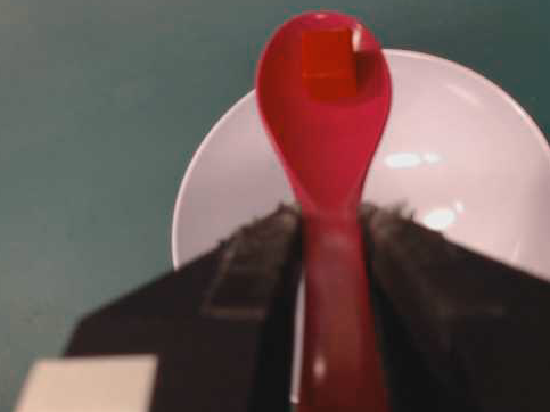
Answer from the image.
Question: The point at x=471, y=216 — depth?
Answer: 0.323 meters

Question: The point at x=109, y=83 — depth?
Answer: 0.432 meters

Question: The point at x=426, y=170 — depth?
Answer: 0.340 meters

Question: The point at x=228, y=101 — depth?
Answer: 0.406 meters

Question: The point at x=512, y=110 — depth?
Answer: 0.295 meters

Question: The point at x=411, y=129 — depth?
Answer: 0.338 meters

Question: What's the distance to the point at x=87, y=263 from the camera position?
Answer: 0.382 meters

